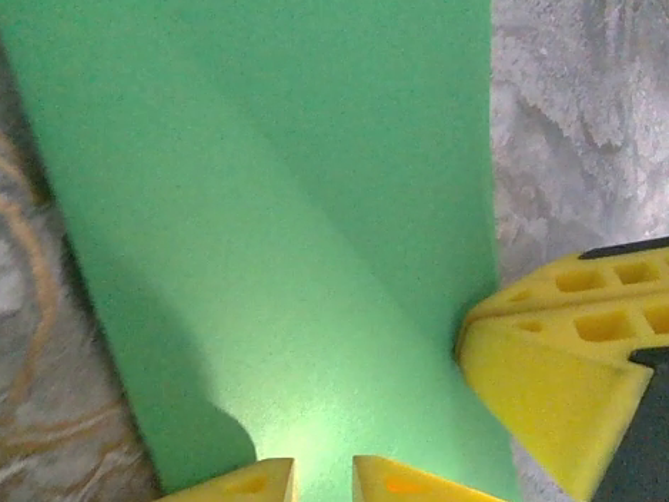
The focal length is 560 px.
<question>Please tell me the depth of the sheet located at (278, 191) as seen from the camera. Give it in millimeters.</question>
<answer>86mm</answer>
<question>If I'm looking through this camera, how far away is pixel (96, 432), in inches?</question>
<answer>2.7in</answer>
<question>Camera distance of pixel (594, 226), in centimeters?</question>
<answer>19.2cm</answer>
